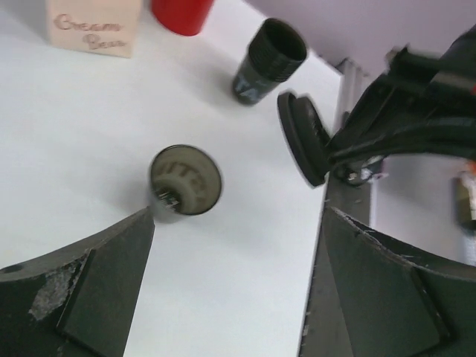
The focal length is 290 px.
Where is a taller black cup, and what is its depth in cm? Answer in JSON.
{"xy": [277, 53], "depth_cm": 43.8}
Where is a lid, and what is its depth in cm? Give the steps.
Pixel: (308, 137)
Edges: (286, 92), (324, 175)
Size in the image = sqrt((324 - 286)^2 + (175 - 92)^2) = 91 px
Real size ≈ 7.7 cm
Distance = focal length * real size / size in the image = 290 * 7.7 / 91 = 24.5 cm
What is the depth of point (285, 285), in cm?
45.3
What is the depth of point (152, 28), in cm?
52.0
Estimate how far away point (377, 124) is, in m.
0.24
